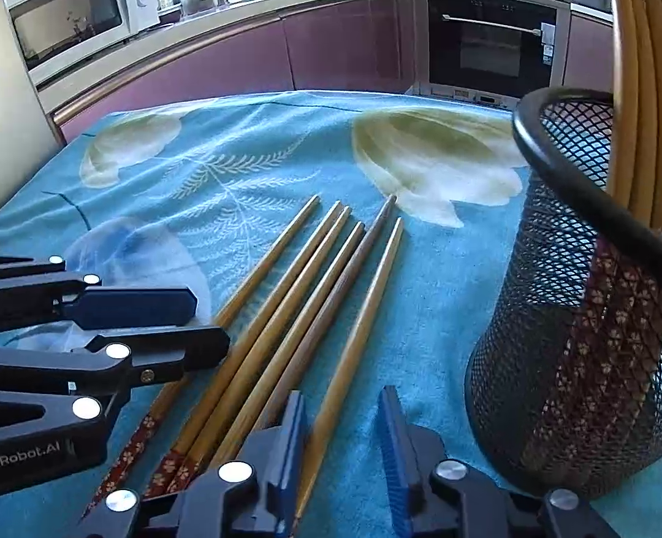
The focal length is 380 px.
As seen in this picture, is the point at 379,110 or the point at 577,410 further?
the point at 379,110

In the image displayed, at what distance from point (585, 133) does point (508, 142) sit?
15.9 centimetres

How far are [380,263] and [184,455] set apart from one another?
0.11m

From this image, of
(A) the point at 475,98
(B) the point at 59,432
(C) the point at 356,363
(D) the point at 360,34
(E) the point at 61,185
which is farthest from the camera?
(A) the point at 475,98

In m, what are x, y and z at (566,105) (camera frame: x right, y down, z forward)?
(0.059, -0.044, 0.076)

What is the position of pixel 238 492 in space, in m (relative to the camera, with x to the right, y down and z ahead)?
(-0.020, 0.047, 0.068)

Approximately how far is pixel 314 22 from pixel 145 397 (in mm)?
1292

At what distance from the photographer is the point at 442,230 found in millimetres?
183

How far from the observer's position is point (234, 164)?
25.0 centimetres

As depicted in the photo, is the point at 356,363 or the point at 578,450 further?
the point at 356,363

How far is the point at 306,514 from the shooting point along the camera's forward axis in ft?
0.33

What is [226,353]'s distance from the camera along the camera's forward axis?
0.14 meters

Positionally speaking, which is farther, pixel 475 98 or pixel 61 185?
pixel 475 98

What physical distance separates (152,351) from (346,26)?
5.059 ft

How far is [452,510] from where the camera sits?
65 millimetres

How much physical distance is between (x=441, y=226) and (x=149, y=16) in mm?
993

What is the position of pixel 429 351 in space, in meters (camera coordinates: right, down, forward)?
(0.037, 0.031, 0.137)

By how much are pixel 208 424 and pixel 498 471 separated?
10.1cm

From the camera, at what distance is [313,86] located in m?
1.18

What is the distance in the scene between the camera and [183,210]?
0.743 feet

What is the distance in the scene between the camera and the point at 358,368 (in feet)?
0.45

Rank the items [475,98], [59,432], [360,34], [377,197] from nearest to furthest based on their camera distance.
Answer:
[59,432] → [377,197] → [360,34] → [475,98]

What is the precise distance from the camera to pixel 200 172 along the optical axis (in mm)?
247
